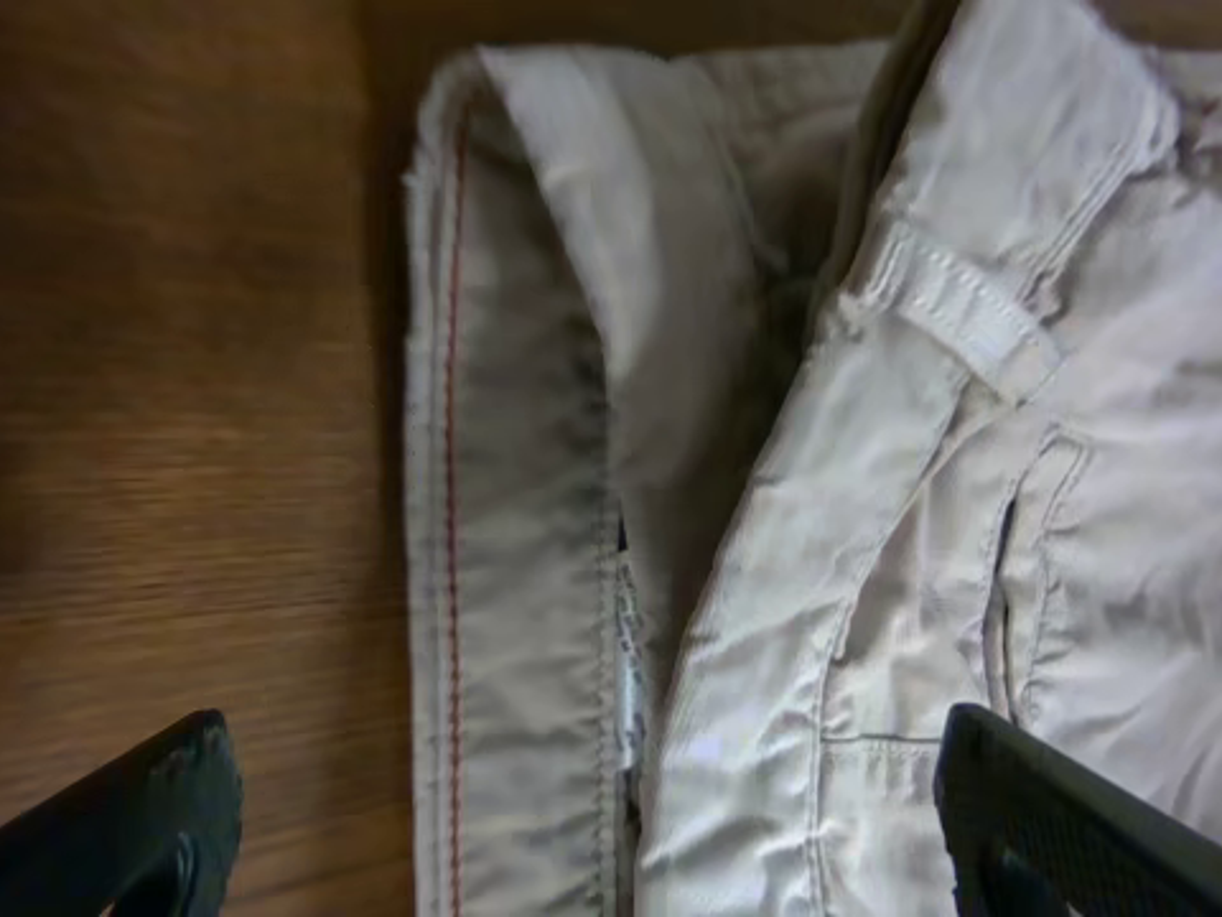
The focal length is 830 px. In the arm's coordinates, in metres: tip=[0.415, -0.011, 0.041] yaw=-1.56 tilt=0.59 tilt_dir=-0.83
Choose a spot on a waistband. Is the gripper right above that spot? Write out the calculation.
Waistband: at (543, 513)
Going straight down, the gripper lands at: (443, 627)
Gap right in the picture ≈ 0.018 m
Gap up in the picture ≈ 0.020 m
Picture right, in the arm's axes = (cos(yaw), sin(yaw)) = (cos(-1.56), sin(-1.56)) = (0.011, -1.000)
Picture up, in the arm's axes = (-sin(yaw), cos(yaw)) = (1.000, 0.011)
Move = gap right · picture right + gap up · picture up = 0.018 · (0.011, -1.000) + 0.020 · (1.000, 0.011) = (0.020, -0.018) m
Goal = tip + move = (0.415, -0.011) + (0.020, -0.018) = (0.435, -0.029) m
Distance to move = √(0.020² + (-0.018)²) = 0.027 m
Lined up (within 0.02 m)? 0.027 ≥ 0.02, so no
